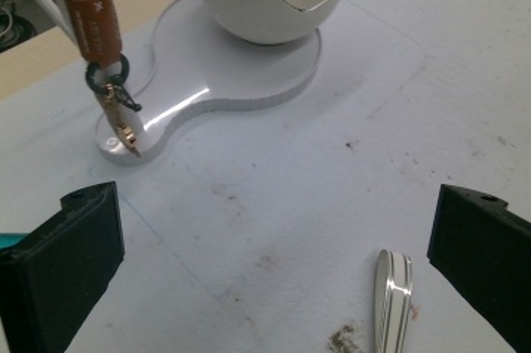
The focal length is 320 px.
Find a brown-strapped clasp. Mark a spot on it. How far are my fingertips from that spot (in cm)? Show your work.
Where the fingertips would meet: pixel (270, 199), depth ≈ 11.4 cm
Brown-strapped clasp: pixel (116, 120), depth ≈ 21.4 cm
Ahead = object depth - fingertip depth = 21.4 - 11.4 = 10.0 cm
Right of the fingertips ≈ -9.4 cm
Down from the fingertips ≈ -4.6 cm
Total distance = sqrt(ahead^2 + right^2 + down^2) = sqrt(10.0^2 + (-9.4)^2 + (-4.6)^2) = 14.5 cm
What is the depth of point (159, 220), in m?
0.243
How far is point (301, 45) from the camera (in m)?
0.318
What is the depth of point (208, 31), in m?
0.321
